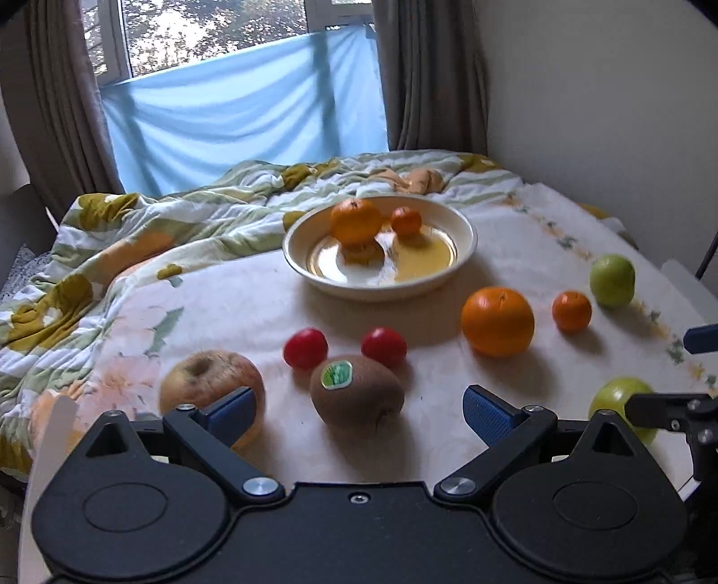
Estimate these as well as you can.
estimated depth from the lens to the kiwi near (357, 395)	17.5 cm
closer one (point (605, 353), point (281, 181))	point (605, 353)
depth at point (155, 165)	124.6 cm
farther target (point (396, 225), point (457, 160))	point (457, 160)
